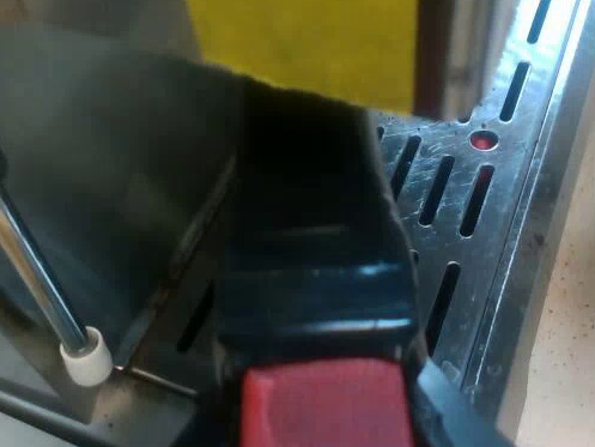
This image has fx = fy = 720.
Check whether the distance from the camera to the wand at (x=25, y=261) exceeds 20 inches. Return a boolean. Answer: false
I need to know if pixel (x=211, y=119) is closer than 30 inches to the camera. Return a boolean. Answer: true
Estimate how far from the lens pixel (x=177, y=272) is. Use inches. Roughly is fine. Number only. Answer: 11
